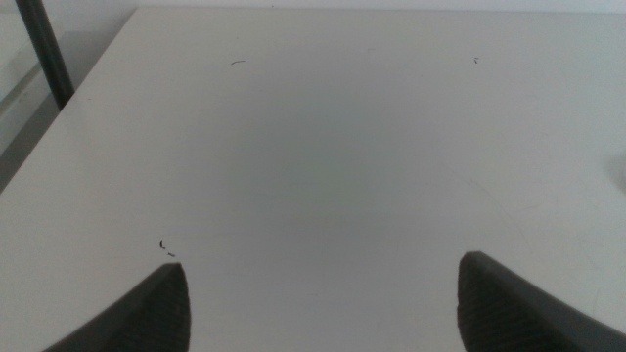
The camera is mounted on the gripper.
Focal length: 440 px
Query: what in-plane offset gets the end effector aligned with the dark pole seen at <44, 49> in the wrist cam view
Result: Left by 23.2 centimetres, then up by 3.1 centimetres
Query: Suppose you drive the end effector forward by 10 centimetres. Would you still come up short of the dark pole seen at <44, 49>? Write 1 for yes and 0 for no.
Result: 1
